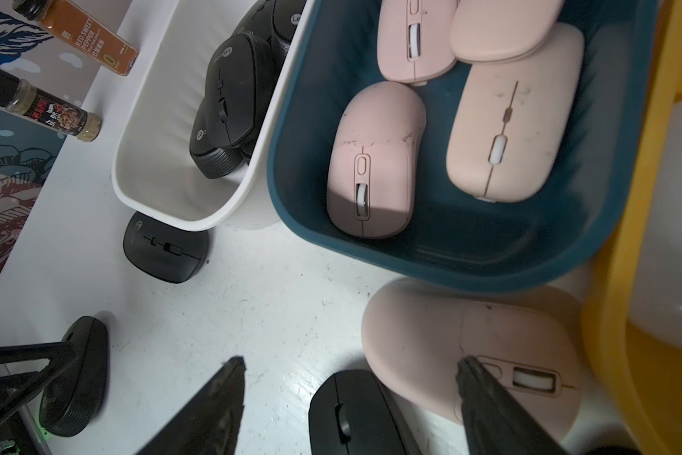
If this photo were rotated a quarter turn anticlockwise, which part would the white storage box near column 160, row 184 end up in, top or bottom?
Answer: bottom
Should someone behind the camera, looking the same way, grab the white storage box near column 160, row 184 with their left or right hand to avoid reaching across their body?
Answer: left
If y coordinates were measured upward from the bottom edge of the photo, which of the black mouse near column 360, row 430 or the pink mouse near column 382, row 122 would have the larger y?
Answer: the pink mouse
